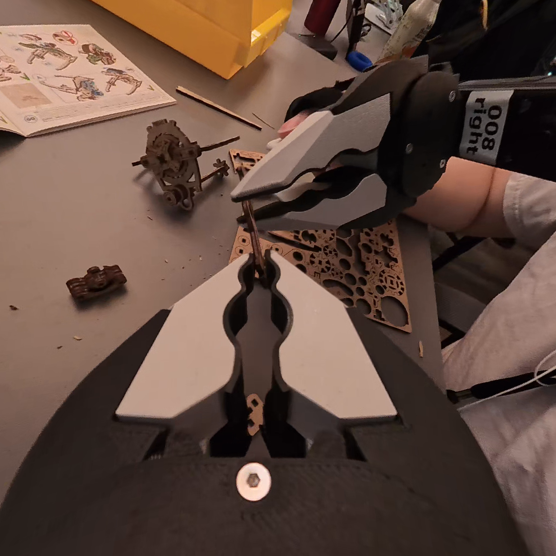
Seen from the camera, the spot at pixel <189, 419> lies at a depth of 64 mm.
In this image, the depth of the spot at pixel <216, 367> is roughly 74 mm.
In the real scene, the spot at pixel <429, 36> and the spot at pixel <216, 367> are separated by 1849 mm, point to point.
